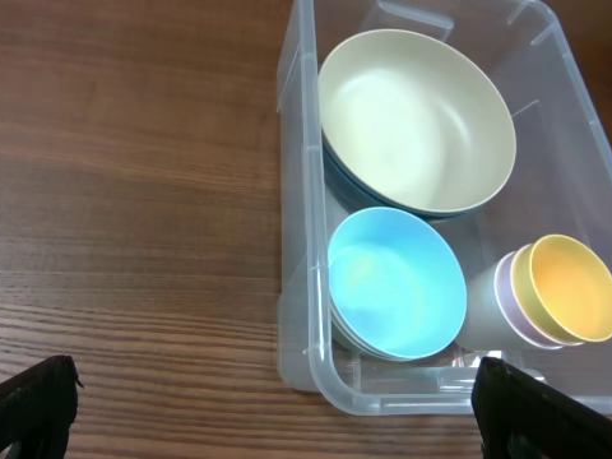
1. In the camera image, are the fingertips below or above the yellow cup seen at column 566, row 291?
Below
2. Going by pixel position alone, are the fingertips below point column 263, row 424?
No
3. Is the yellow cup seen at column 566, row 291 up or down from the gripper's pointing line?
Down
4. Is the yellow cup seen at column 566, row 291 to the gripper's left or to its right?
Right
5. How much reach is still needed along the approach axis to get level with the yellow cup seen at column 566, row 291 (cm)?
17.9 cm
